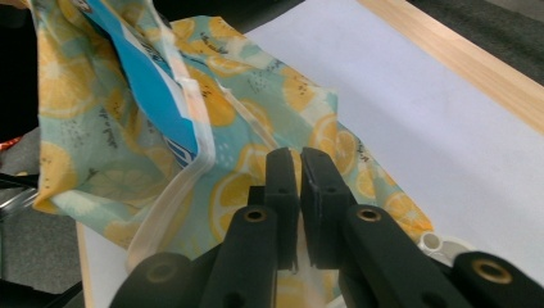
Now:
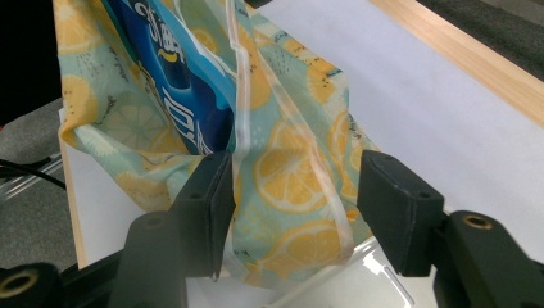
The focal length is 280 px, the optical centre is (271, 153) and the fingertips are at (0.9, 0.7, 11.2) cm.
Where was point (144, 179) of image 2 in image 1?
[132, 223]
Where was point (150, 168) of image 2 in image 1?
[136, 212]
